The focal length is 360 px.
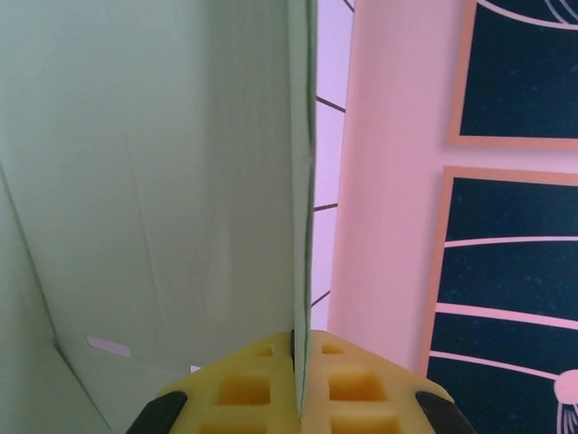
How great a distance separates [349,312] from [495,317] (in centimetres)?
15.9

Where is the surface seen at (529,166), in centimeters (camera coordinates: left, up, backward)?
(-23.3, 4.9, -34.7)

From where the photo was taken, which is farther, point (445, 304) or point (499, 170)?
point (445, 304)

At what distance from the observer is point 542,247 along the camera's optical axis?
1.143 feet

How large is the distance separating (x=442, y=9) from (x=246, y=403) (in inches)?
16.53

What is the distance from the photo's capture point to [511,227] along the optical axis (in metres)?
0.359

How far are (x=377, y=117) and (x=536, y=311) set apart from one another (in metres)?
0.258

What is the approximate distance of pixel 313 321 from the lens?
380 millimetres

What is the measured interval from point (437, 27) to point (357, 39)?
8.1cm

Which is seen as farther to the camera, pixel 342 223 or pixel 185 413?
pixel 342 223

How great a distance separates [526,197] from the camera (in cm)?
35.1

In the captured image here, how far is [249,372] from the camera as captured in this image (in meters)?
0.070

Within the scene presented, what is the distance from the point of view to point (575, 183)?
332 millimetres

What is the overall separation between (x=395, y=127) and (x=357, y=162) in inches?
2.24

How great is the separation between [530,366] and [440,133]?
256 mm

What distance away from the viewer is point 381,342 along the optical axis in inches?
16.99

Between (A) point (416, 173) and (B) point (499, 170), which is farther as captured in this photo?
(A) point (416, 173)

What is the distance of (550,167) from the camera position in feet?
1.114

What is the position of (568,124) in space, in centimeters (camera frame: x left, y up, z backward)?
(-25.7, 8.5, -33.0)

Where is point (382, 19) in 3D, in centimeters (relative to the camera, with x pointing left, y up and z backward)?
(-10.1, 21.4, -39.3)

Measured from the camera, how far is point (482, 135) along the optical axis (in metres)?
0.363
